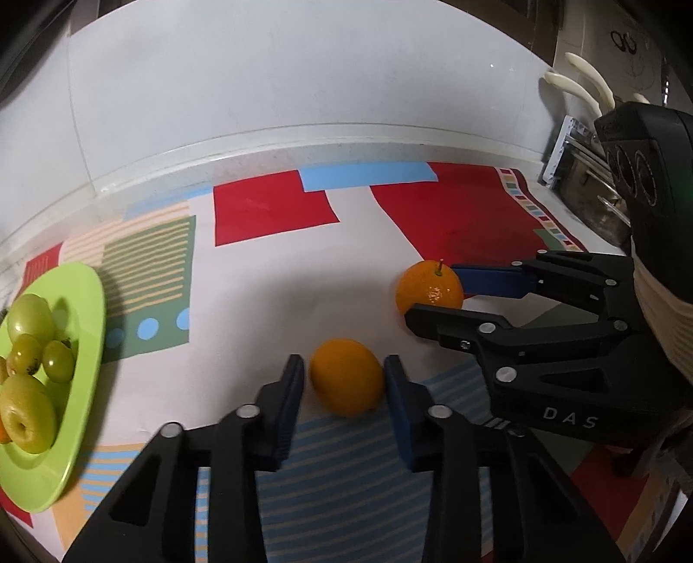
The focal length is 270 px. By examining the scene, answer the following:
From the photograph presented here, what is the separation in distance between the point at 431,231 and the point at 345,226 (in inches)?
2.96

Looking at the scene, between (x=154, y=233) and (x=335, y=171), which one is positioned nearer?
(x=154, y=233)

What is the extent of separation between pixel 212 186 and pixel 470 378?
271mm

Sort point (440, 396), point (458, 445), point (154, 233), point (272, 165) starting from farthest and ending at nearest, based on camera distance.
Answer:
point (272, 165), point (154, 233), point (440, 396), point (458, 445)

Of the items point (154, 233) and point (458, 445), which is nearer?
point (458, 445)

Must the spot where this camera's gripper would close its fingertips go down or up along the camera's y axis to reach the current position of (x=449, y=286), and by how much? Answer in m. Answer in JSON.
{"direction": "up", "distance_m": 0.039}

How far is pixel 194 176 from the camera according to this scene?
0.714 ft

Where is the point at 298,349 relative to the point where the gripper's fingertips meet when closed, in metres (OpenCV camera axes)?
(-0.024, -0.005, 0.012)

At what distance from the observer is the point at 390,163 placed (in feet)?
0.90

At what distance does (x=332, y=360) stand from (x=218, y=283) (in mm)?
105

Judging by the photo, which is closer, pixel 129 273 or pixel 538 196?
pixel 129 273

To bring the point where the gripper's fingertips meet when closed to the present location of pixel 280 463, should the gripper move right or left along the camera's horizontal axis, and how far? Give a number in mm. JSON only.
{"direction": "left", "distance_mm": 19}

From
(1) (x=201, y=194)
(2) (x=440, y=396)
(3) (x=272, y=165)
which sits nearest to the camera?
(2) (x=440, y=396)

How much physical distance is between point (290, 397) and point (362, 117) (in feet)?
0.94

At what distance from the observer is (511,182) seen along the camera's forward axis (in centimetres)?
31.7

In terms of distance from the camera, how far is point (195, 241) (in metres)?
0.19

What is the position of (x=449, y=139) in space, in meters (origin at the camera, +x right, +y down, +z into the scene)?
(0.143, -0.209, 0.294)

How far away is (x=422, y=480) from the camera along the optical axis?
99 millimetres

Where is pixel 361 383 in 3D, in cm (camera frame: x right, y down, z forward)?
(0.8, 3.7, 10.6)

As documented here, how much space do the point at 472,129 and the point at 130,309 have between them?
44.6cm

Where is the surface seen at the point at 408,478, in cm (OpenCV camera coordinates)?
(3.0, 8.5, 10.0)

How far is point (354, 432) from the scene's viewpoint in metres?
0.11

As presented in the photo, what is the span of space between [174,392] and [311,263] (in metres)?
0.12

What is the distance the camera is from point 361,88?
221 mm

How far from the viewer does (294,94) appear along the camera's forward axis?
207mm

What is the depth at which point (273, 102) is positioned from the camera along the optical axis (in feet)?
0.68

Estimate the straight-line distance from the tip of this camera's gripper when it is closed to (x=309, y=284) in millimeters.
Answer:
64
